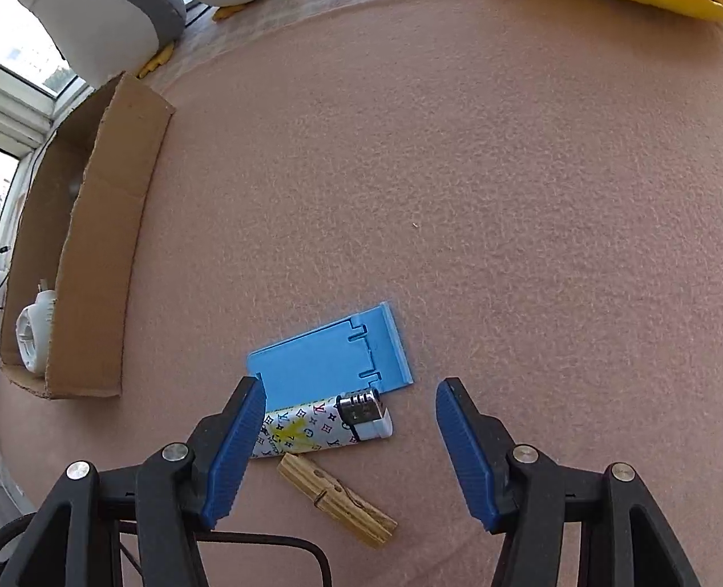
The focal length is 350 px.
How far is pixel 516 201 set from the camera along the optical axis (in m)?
0.143

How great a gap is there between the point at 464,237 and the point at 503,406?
0.073 metres

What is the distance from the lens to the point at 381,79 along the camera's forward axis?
181mm

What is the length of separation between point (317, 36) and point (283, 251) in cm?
17.2

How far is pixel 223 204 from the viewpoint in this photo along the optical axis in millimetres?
200

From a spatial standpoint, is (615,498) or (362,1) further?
(362,1)

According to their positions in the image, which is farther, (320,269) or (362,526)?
(320,269)

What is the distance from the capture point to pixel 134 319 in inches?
8.32

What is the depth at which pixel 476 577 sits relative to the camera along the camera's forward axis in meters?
0.113

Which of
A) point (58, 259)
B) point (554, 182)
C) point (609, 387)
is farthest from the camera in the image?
point (58, 259)

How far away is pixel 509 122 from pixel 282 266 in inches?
5.38

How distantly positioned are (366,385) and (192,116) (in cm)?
24.7

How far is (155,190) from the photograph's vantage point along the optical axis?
231mm

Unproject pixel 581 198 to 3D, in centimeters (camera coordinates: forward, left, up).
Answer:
(13.2, -9.9, 4.3)

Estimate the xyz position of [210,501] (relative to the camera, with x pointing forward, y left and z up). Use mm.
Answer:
(62, 33, -46)

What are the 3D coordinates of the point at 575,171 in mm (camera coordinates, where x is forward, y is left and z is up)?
(135, -100, 56)

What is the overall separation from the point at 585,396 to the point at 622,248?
0.065 meters

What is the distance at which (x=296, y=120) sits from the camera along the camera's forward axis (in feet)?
0.638

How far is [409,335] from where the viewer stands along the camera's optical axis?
0.148 m

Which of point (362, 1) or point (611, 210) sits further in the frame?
point (362, 1)

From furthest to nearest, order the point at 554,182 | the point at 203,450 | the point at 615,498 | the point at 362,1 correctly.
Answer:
the point at 362,1 > the point at 554,182 > the point at 203,450 > the point at 615,498

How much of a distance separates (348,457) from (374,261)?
3.53 inches

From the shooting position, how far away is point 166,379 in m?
0.191
